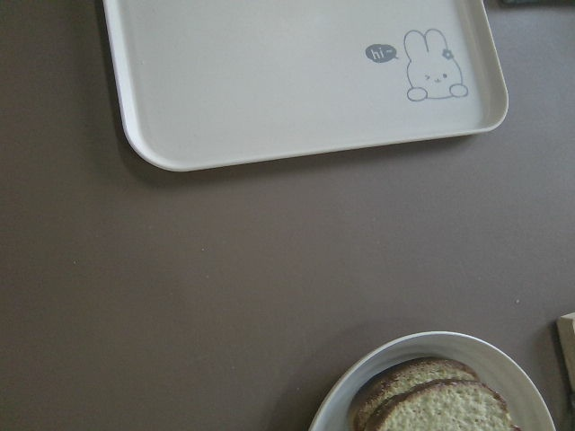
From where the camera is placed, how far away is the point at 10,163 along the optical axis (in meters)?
0.268

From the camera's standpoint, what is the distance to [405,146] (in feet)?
1.150

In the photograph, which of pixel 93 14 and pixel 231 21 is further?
pixel 231 21

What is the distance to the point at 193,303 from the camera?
284mm

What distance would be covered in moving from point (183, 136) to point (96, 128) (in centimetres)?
5.8

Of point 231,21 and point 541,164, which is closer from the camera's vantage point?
point 231,21

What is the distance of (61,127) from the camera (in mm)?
280

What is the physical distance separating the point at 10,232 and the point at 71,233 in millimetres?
35

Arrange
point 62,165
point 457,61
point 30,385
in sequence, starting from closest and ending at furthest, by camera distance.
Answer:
point 30,385 → point 62,165 → point 457,61

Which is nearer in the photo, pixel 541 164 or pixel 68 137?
pixel 68 137

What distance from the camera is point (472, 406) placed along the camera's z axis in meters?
0.285

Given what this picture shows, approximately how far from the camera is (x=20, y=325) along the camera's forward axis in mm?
255

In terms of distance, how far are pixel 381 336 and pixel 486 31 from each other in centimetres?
29.6

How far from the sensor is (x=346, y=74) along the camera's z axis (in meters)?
0.344

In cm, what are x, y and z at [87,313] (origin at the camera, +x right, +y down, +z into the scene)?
(-12.8, 6.1, 26.6)

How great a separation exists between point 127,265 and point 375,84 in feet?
0.793

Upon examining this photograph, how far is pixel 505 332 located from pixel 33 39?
0.422 meters

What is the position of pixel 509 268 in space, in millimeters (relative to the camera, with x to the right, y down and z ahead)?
(191, 44, 360)

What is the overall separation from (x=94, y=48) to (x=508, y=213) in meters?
0.358

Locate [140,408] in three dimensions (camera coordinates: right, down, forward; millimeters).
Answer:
(-94, 121, 265)

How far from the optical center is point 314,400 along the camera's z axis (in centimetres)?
29.6

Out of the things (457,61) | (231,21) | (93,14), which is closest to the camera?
(93,14)

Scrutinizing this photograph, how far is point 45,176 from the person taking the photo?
0.272 meters
